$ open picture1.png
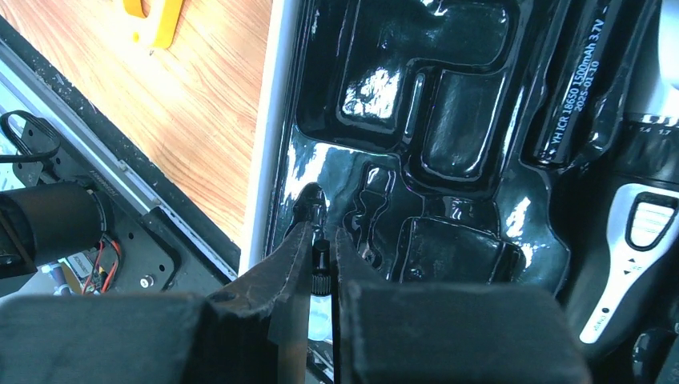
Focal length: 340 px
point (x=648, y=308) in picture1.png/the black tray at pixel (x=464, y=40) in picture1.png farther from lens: black tray at pixel (x=464, y=40) in picture1.png
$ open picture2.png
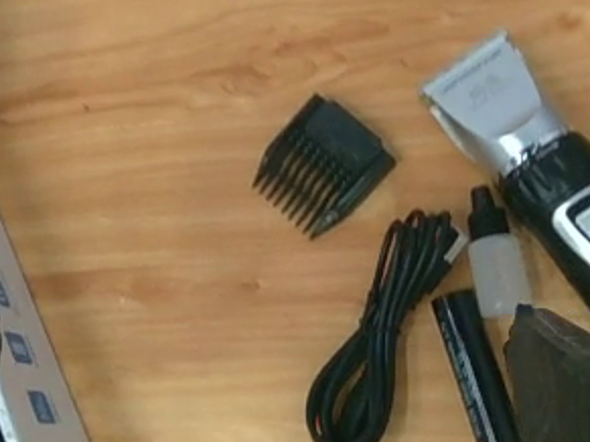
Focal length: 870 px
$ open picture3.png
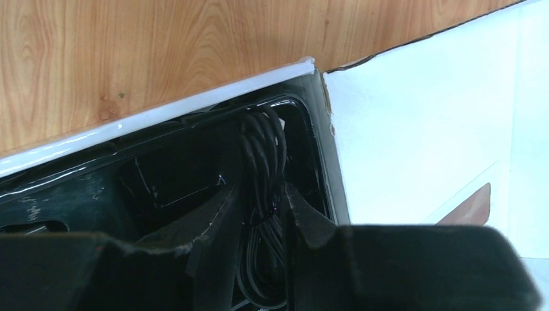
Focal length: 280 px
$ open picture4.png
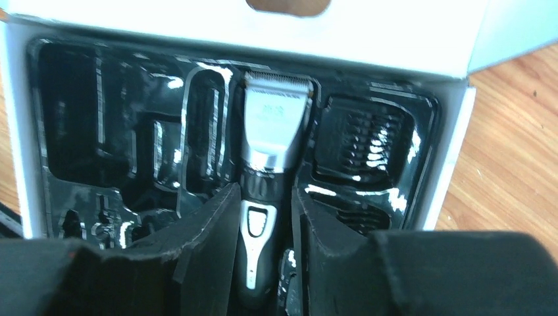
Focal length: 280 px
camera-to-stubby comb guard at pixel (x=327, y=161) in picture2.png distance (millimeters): 384
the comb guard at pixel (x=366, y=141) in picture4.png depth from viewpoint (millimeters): 162
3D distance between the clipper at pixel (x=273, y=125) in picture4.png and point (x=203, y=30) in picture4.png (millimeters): 65
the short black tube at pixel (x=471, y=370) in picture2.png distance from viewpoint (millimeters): 347
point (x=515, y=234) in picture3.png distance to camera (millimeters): 293
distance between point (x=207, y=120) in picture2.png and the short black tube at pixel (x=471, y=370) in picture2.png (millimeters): 170
